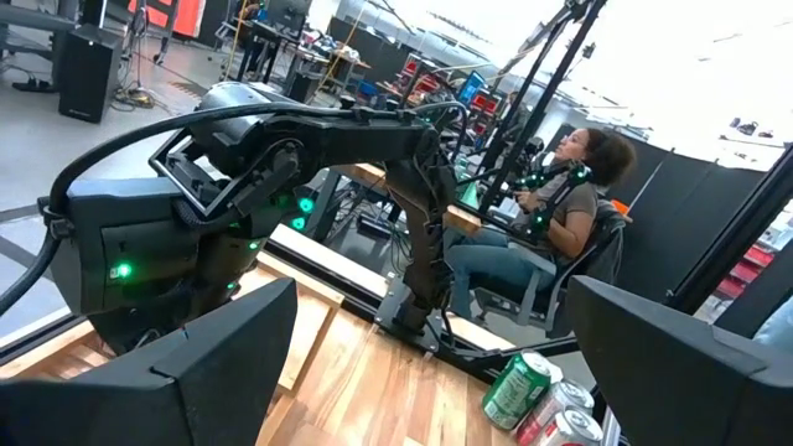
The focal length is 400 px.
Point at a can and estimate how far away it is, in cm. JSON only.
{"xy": [516, 390], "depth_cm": 62.4}
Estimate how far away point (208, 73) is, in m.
5.40
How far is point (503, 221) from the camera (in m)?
1.96
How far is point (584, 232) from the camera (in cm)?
186.3
